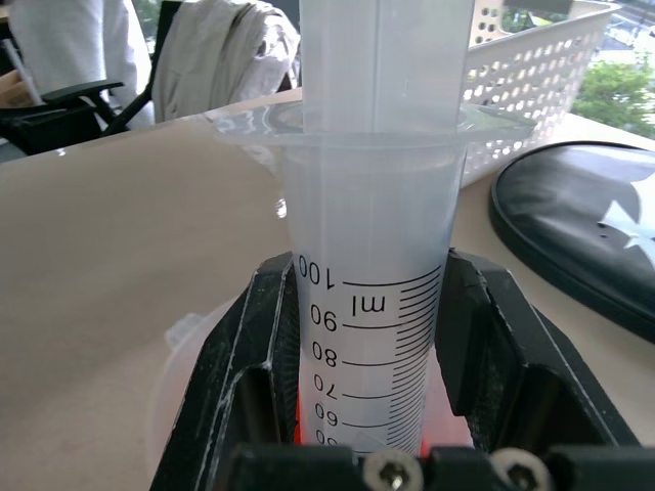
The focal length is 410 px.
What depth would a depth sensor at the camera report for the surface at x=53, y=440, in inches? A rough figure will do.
8
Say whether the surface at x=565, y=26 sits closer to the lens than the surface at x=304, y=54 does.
No
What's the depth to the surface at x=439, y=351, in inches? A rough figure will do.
3
